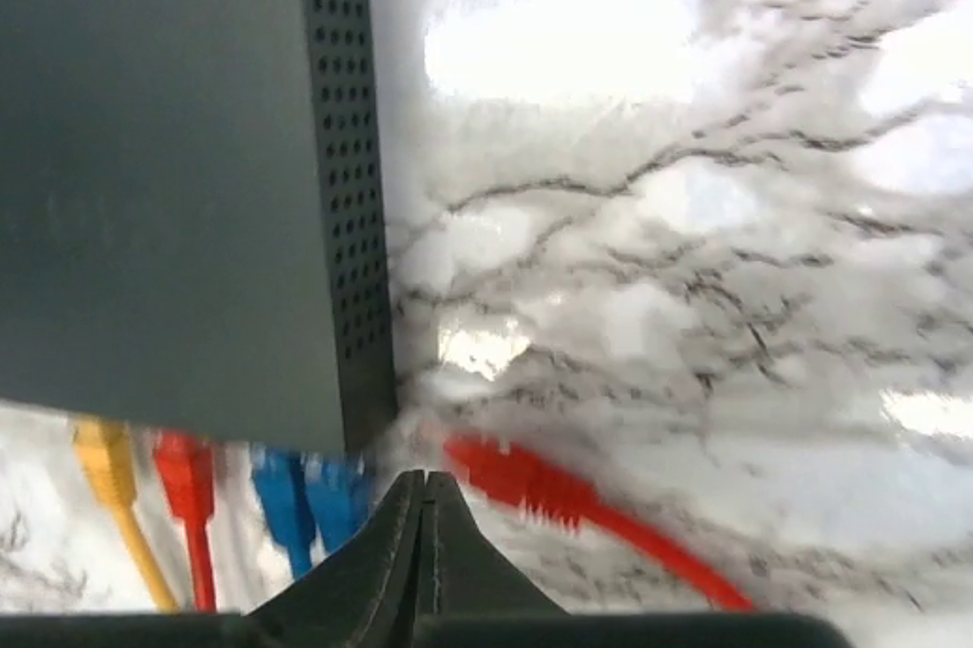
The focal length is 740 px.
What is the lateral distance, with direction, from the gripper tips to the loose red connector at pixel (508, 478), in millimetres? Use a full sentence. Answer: Compared with the fingertips, the loose red connector at pixel (508, 478) sits off to the side by 18 mm to the right.
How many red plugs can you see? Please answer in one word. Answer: Two
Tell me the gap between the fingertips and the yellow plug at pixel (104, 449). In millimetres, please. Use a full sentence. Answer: Measured at the fingertips, my distance to the yellow plug at pixel (104, 449) is 103 mm.
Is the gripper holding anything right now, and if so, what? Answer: No, it appears to be empty.
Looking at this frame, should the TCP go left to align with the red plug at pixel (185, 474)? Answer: Yes
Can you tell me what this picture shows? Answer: A dark grey box with a perforated side sits on a marble-patterned surface, with yellow, red and blue cables at its edge, another red cable lying loose beside it, and a dark gripper at the bottom of the view.
